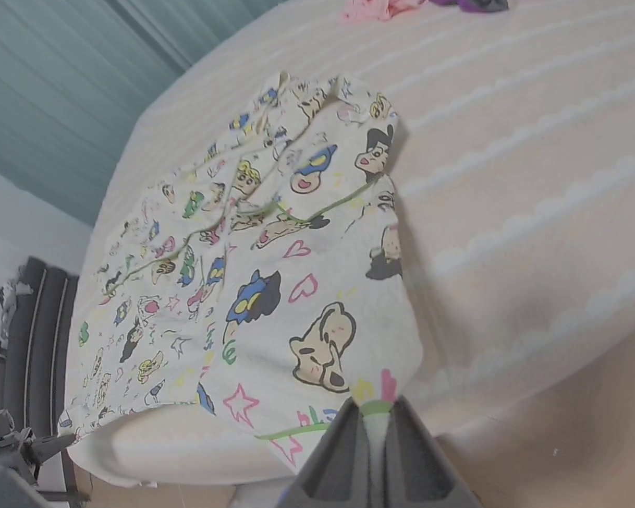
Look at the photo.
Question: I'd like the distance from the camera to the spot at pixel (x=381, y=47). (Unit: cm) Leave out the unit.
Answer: 34.6

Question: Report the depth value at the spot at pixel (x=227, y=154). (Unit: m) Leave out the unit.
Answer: 0.396

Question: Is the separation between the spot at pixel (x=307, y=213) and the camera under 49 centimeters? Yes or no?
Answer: yes

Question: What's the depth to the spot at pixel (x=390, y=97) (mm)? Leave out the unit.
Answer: 283

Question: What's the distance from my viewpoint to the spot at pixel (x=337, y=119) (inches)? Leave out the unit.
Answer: 11.5

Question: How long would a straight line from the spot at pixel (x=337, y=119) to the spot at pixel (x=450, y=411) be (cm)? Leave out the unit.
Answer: 30.3

